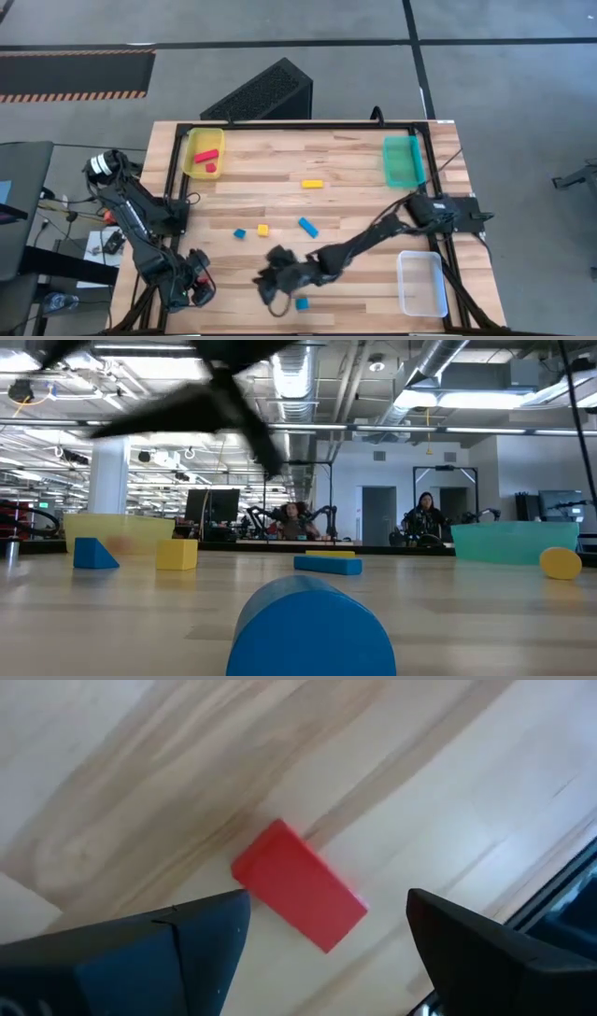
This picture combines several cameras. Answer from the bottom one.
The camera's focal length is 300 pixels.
Query: How far ahead along the tool axis is the small red rectangular block seen at (298,887) from the TCP? [millimeters] Number only.
Result: 25
Query: Need to know: does aligning with the small red rectangular block seen at (298,887) require a leftward move of the jaws? Return a boolean.
Result: True
